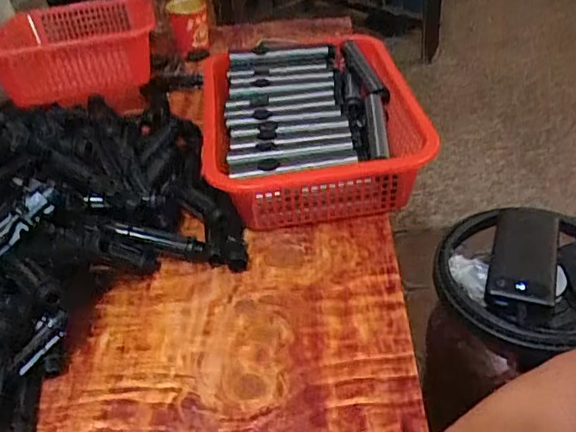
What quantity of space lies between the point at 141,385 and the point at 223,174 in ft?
0.715

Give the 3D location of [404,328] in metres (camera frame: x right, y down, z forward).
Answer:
(0.109, 0.105, 0.528)

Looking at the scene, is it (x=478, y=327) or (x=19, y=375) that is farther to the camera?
(x=478, y=327)

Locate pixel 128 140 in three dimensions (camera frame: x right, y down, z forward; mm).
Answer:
(-190, -90, 688)

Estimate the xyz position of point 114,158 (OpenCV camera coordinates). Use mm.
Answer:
(-198, -65, 660)

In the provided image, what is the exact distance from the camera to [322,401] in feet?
1.573

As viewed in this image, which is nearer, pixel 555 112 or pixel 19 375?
pixel 19 375

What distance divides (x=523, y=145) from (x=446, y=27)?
37.34 inches

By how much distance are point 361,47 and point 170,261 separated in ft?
1.242

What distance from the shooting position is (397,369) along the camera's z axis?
1.630 ft

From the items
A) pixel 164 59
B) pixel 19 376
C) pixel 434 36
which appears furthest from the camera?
pixel 434 36

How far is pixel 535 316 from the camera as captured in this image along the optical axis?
0.612 m

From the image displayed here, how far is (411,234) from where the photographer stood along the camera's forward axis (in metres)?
1.582

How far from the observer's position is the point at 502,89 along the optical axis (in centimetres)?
199.3

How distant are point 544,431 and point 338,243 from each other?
0.309 metres

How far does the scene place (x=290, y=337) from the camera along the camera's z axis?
0.533 meters

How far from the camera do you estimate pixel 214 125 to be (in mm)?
656

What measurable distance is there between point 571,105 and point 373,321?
5.621 ft

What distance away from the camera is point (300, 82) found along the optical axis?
77.2 cm

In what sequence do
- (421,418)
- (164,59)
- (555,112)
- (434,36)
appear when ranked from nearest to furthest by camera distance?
(421,418), (164,59), (555,112), (434,36)

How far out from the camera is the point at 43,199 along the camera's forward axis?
56.4cm

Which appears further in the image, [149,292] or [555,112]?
[555,112]

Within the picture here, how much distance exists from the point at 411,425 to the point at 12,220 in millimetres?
415
